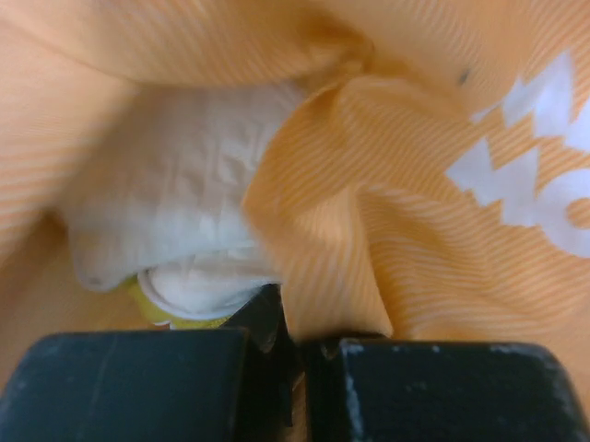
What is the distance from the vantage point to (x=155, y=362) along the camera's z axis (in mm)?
32

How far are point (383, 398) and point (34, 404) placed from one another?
0.029m

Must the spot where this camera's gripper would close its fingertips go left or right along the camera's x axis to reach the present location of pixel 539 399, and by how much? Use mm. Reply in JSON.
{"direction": "right", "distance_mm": 21}

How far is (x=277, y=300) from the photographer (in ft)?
0.329

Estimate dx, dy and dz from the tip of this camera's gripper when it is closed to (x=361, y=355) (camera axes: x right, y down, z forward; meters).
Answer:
(0.007, -0.006, -0.116)

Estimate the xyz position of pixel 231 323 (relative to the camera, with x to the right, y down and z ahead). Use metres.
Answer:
(-0.016, 0.022, 0.083)

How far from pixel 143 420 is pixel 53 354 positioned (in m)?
0.012

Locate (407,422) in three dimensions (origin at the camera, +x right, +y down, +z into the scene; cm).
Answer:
(0.9, 1.6, 2.9)

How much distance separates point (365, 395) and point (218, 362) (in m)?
0.013

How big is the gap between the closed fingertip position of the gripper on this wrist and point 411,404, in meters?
0.120

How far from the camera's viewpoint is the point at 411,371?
0.032 meters

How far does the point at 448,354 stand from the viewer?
3.3 centimetres

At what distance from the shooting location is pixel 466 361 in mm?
32

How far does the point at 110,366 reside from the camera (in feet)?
0.106

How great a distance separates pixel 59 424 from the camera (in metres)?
0.029

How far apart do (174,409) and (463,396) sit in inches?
0.96

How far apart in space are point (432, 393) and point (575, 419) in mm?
12

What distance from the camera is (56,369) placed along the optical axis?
32 millimetres

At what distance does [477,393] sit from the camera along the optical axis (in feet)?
0.100

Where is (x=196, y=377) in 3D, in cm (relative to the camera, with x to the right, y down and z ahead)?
(-0.9, 1.3, 3.2)
